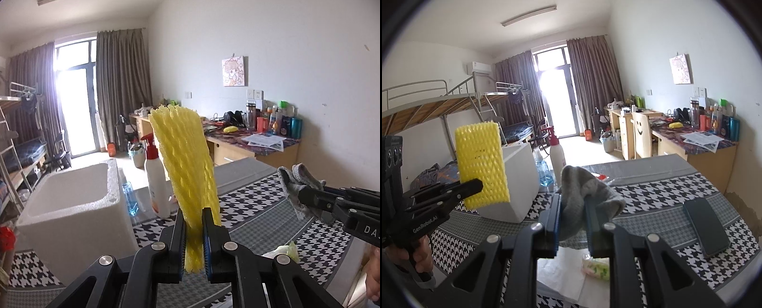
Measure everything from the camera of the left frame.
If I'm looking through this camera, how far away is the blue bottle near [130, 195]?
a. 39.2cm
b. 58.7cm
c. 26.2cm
a
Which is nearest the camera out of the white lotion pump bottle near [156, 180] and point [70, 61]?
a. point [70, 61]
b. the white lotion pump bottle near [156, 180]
b
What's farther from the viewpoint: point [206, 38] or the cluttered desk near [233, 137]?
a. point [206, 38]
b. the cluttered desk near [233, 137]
a
